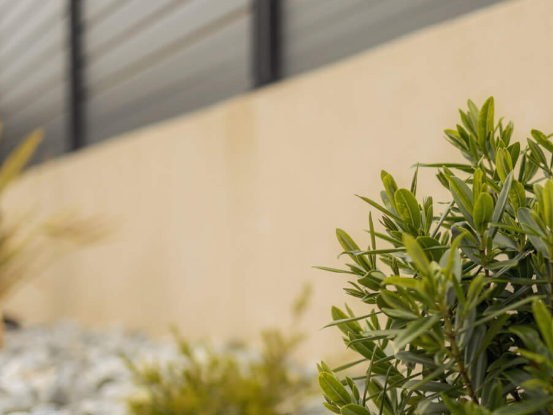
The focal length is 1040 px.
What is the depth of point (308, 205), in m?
2.266
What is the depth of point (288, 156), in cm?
233.5
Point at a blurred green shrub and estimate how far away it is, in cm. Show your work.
Location: (224, 382)
Edges: (128, 399), (309, 372)
Size in pixels = √((309 − 128)² + (399 − 372)²) = 183 px
Actual size ≈ 30.0 cm
Depth = focal length × actual size / size in pixels = 1040 × 30.0 / 183 = 170.5 cm
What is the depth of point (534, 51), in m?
1.635
